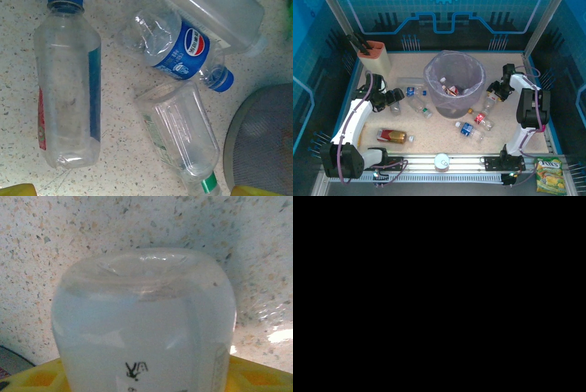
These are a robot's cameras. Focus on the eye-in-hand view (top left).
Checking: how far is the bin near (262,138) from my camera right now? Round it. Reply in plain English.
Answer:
About 10 inches from the camera.
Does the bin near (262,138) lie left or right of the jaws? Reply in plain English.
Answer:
Looks like right.
